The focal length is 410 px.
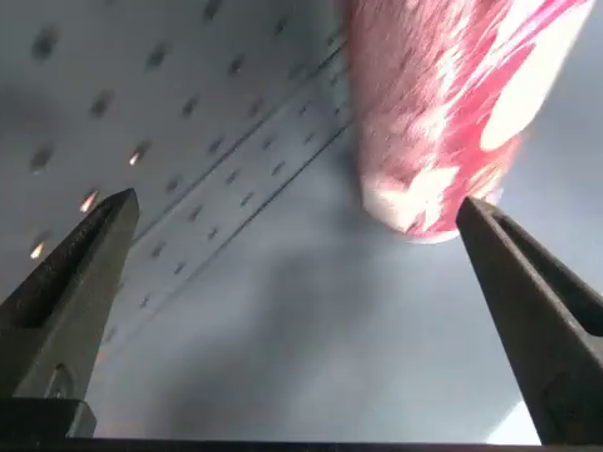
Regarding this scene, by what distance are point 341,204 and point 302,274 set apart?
44mm

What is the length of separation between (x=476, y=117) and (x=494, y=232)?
0.131ft

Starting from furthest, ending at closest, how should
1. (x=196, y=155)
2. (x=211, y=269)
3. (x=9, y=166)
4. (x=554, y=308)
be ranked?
(x=211, y=269)
(x=196, y=155)
(x=9, y=166)
(x=554, y=308)

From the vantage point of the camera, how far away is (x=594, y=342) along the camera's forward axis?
81 mm

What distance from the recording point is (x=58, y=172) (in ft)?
0.420

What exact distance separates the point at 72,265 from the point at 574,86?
25.9 centimetres

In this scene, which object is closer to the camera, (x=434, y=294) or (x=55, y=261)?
(x=55, y=261)

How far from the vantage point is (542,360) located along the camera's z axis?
92 millimetres

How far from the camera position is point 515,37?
11.0 cm

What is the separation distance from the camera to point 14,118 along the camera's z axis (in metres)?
0.109

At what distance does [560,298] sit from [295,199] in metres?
0.151

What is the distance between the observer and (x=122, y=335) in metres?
0.201

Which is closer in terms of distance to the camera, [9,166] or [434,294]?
[9,166]

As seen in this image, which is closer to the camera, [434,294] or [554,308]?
[554,308]

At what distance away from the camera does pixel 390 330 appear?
0.192 m

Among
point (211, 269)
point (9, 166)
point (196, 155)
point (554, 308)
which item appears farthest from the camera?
point (211, 269)

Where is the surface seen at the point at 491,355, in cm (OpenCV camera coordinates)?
(8.1, 5.6, 18.2)

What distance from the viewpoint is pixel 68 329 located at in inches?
3.13

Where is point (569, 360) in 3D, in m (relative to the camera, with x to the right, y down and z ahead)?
(0.052, 0.026, 0.084)

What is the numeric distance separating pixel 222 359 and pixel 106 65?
5.47 inches

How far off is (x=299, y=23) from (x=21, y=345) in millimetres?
155

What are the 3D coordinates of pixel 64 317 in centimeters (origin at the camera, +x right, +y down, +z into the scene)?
(-4.7, 1.8, 7.8)

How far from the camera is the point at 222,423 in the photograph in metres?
0.184
